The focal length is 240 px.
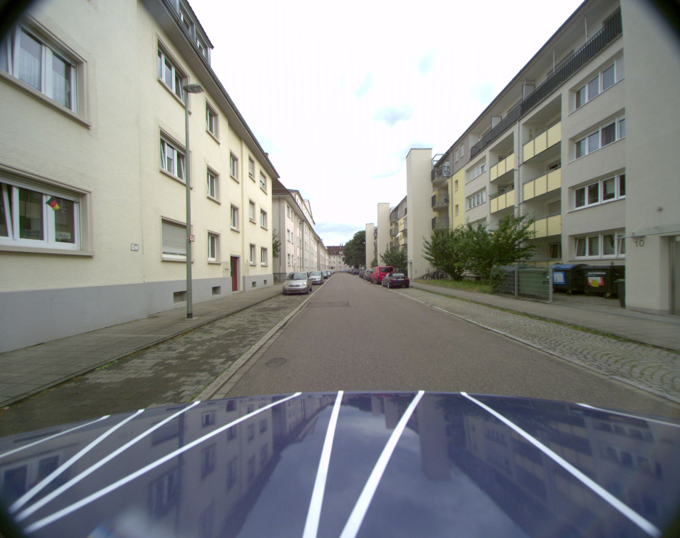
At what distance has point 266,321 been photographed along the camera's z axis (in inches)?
312

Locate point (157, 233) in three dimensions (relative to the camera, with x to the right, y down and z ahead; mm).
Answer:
(-6241, -1291, 8095)

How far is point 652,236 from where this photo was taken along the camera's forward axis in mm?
6970

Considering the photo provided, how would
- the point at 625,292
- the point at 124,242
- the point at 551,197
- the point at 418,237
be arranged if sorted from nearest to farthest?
the point at 124,242 < the point at 625,292 < the point at 551,197 < the point at 418,237

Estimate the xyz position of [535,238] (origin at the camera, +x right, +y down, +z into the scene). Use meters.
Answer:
(12.19, -2.10, 15.02)

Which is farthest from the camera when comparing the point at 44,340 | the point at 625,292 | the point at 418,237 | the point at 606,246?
the point at 418,237

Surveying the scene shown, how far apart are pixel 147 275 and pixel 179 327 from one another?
229 centimetres

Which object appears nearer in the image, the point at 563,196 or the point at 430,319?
the point at 430,319

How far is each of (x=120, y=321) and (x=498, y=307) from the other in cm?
1283

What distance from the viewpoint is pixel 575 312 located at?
8.19 metres

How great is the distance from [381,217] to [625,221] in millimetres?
47168

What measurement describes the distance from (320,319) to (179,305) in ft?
19.1

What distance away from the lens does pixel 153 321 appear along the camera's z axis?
7.51 meters

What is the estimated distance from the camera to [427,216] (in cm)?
2950

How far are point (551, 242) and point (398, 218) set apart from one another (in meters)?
39.1

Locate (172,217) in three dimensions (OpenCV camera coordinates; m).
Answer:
(-6.25, -2.00, 8.86)

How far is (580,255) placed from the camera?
44.7 feet

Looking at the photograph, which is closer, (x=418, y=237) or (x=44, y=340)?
(x=44, y=340)

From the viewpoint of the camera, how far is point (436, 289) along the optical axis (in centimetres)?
1742

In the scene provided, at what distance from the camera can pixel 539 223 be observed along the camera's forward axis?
1580 cm

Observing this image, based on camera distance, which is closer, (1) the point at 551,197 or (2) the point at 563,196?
(2) the point at 563,196

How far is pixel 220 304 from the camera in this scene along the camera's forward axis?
36.0ft

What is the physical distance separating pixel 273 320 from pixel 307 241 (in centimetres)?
3807
